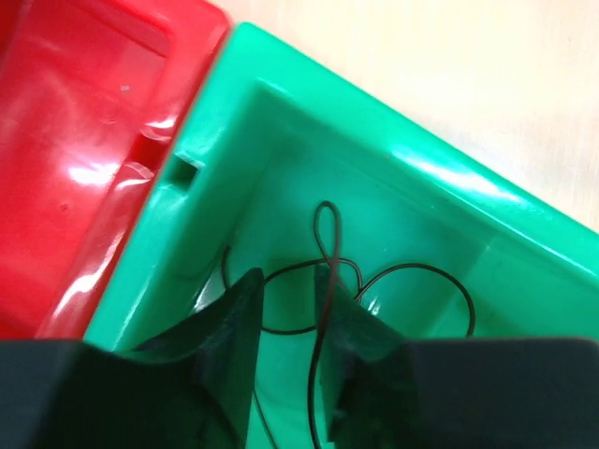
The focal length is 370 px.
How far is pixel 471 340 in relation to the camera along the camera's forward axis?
0.034 metres

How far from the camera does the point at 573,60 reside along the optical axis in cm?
15.1

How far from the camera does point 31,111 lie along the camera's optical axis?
0.159m

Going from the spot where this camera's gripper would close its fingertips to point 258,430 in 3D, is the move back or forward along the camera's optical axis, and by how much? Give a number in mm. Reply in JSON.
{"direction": "forward", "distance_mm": 30}

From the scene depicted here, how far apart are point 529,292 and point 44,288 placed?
0.220 metres

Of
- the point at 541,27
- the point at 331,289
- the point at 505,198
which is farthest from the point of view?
the point at 541,27

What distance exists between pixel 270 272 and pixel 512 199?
0.342 feet

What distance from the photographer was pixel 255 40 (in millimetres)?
84

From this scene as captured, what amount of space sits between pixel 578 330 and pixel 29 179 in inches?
10.06

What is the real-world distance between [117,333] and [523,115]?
0.175 meters

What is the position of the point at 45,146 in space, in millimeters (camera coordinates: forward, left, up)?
(161, 113, 36)

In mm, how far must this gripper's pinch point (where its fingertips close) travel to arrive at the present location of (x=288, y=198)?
33

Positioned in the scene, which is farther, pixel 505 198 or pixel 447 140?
pixel 447 140

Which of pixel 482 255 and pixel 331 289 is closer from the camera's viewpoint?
pixel 331 289

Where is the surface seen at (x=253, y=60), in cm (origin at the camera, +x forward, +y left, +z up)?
(8.5, 1.1, 3.9)

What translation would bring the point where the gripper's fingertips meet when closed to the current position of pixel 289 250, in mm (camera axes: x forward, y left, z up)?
(13, 0, 9)

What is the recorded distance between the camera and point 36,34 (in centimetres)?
15.4

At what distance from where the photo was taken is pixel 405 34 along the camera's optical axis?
0.153m

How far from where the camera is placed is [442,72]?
0.154m

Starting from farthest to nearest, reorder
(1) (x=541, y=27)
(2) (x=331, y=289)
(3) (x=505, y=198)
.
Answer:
(1) (x=541, y=27)
(2) (x=331, y=289)
(3) (x=505, y=198)

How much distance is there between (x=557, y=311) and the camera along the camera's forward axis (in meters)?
0.163

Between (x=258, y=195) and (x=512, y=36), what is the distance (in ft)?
0.408

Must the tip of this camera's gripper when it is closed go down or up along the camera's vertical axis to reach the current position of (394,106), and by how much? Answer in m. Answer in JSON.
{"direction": "up", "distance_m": 0.071}

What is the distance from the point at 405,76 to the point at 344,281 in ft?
0.300

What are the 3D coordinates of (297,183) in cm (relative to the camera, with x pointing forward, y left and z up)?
(15.8, 0.2, 1.8)

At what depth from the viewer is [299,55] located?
0.083m
